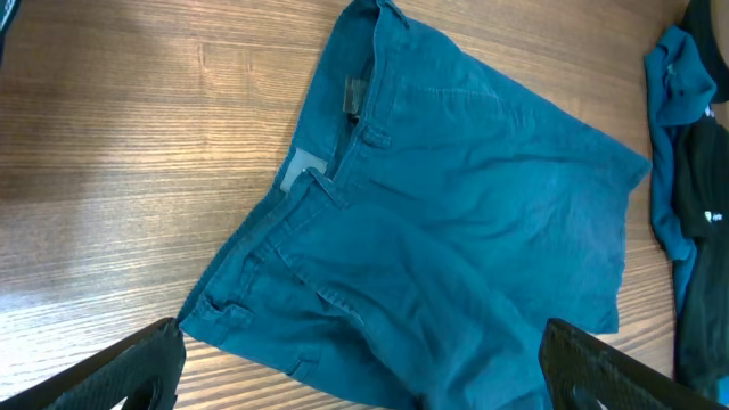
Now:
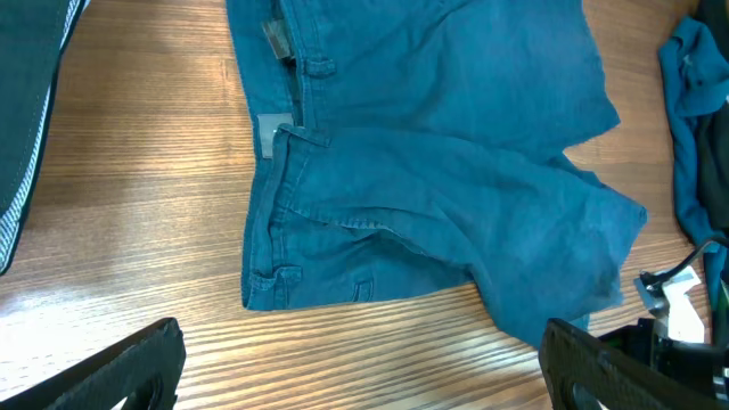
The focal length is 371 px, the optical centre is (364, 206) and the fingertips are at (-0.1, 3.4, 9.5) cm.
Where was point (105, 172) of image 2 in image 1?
[62, 164]
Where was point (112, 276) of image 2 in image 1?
[68, 279]
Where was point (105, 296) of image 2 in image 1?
[60, 302]
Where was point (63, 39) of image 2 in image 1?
[4, 12]
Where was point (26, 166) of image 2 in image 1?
out of view
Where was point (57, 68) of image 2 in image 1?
[2, 42]
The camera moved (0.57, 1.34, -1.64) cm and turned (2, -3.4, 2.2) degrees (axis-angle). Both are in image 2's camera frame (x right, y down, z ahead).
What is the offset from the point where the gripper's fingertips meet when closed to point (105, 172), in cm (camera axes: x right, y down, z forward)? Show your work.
Same point in image 1: (62, 164)
Lens distortion: small
Corrected for the turn = (62, 164) rotated by (-2, 3.4, -2.2) degrees = (97, 189)
Shift in y = 189 − 172 = 17 px
Pixels from centre = 189 − 206 = -17 px
Depth = (focal length × move down − pixels from centre × move ahead) / shift = (371 × 1.34 − (-17) × (-1.64)) / 17 = (497.14 − 27.88) / 17 = 469.26 / 17 = 27.6 cm
Right of the camera ≈ -19.6 cm
Down from the camera ≈ -2.5 cm
From the fingertips = (right, down, depth) − fingertips = (-19.6, -2.5, 27.6) − (-0.1, 3.4, 9.5) = (-19.5, -5.9, 18.1) cm
Between the fingers? no
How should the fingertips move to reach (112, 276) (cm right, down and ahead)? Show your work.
Same point in image 1: (68, 279)
Lens distortion: small
Corrected for the turn = (68, 279) rotated by (-2, 3.4, -2.2) degrees = (103, 300)
Shift in y = 300 − 276 = 24 px
Pixels from centre = 300 − 206 = 94 px
Depth = (focal length × move down − pixels from centre × move ahead) / shift = (371 × 1.34 − 94 × (-1.64)) / 24 = (497.14 − (-154.16)) / 24 = 651.3 / 24 = 27.1 cm
Right of the camera ≈ -18.7 cm
Down from the camera ≈ 5.2 cm
From the fingertips = (right, down, depth) − fingertips = (-18.7, 5.2, 27.1) − (-0.1, 3.4, 9.5) = (-18.6, 1.8, 17.6) cm
Between the fingers? no
